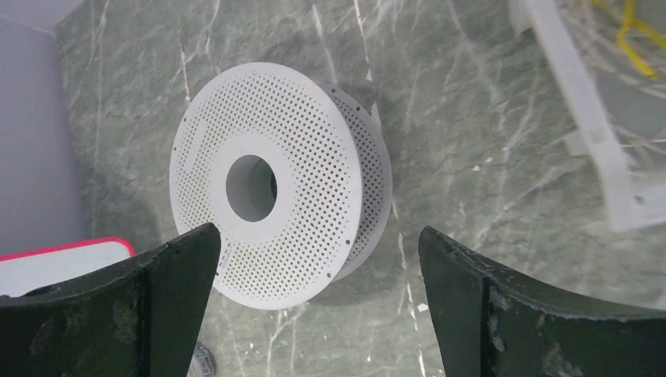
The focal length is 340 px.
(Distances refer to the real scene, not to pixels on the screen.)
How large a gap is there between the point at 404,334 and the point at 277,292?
0.382ft

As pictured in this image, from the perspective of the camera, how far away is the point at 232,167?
0.287m

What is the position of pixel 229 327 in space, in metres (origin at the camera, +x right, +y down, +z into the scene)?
(-0.119, 0.159, 0.392)

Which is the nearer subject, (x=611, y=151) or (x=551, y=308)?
(x=551, y=308)

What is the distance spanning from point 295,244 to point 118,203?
0.359 m

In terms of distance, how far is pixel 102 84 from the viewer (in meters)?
0.483

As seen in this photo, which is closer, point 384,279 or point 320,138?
point 320,138

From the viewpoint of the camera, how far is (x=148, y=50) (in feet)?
1.405

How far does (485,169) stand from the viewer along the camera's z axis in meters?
0.252

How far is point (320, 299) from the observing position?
32.9 cm

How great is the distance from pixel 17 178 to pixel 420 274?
57.8cm

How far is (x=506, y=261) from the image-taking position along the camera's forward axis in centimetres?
24.9

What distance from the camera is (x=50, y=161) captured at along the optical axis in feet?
1.729

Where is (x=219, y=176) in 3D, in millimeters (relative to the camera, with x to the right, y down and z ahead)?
(-97, -12, 291)

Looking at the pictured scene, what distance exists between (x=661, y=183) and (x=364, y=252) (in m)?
0.198

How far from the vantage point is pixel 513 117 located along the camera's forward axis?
241 mm

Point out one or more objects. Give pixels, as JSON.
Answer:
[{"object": "white perforated spool", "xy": [271, 184]}]

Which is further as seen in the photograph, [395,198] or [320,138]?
[395,198]
